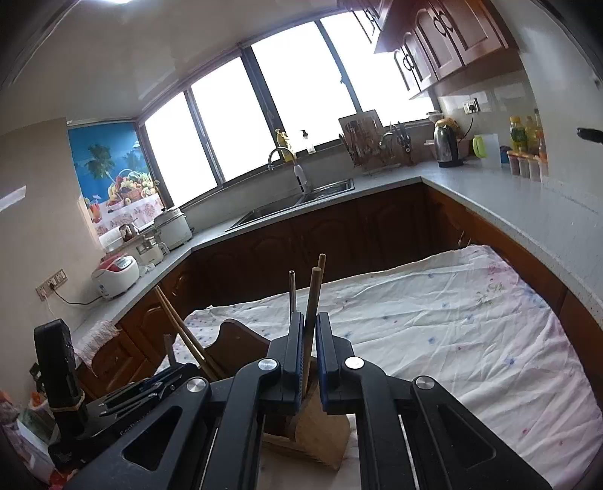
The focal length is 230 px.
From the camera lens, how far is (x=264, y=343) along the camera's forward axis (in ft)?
0.60

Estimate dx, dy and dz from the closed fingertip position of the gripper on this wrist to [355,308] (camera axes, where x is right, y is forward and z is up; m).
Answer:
(0.092, 0.294, -0.057)

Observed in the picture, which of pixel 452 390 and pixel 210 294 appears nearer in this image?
pixel 452 390

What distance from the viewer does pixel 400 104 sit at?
1.41m

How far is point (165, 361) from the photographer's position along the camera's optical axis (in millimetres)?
463

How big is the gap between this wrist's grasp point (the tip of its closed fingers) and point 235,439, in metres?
0.09

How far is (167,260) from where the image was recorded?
1359mm

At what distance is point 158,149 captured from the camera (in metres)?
1.84

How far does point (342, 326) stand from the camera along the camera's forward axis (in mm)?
397

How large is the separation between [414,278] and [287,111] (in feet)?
5.66

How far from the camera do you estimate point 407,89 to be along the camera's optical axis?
1202mm

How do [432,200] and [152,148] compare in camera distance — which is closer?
[432,200]

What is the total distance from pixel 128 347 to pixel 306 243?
3.549 feet

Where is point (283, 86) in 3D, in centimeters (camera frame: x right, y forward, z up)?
(-18.3, 149.7, 138.9)

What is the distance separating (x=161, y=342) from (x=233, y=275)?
62.2cm

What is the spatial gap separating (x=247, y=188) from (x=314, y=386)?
5.968ft

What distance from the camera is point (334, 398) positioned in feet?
0.21

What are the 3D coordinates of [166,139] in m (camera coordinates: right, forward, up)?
(-1.391, 1.785, 1.186)

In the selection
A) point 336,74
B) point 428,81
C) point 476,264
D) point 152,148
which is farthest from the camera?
point 152,148

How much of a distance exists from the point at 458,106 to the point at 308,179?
126.8cm

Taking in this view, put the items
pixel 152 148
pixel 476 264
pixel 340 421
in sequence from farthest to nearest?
pixel 152 148 > pixel 476 264 > pixel 340 421

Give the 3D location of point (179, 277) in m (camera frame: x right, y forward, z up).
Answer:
(-0.767, 1.253, -0.115)

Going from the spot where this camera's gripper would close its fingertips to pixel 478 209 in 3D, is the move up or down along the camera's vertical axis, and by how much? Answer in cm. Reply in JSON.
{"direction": "up", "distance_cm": 17.5}

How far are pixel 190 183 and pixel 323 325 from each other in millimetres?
2310

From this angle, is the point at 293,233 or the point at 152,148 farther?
the point at 152,148

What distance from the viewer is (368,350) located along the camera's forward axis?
327 millimetres

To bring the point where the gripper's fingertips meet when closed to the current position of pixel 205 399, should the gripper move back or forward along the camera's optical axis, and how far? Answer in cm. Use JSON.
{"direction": "back", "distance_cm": 7.2}
